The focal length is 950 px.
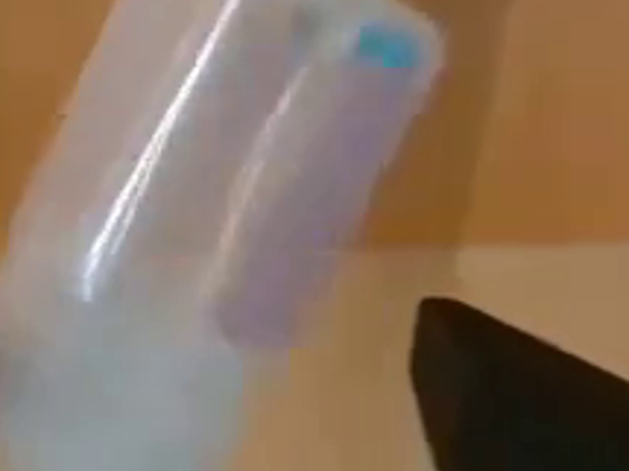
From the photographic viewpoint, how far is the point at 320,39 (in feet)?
0.351

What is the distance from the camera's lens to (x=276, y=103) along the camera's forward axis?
10.8cm

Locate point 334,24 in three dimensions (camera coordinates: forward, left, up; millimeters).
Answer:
(107, -2, 23)

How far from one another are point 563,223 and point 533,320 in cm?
1.6

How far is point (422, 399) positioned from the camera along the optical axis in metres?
0.113

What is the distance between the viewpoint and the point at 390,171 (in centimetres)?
15.2

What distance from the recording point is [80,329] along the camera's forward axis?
0.368 ft

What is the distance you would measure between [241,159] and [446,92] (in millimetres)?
46

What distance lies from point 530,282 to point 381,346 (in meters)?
0.026

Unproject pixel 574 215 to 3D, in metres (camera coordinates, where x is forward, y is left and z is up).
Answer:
(0.162, -0.040, 0.004)

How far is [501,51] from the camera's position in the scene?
14.1cm

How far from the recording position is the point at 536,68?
14.3 cm

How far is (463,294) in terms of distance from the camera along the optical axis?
0.161 m

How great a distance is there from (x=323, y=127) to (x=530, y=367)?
3.6 centimetres
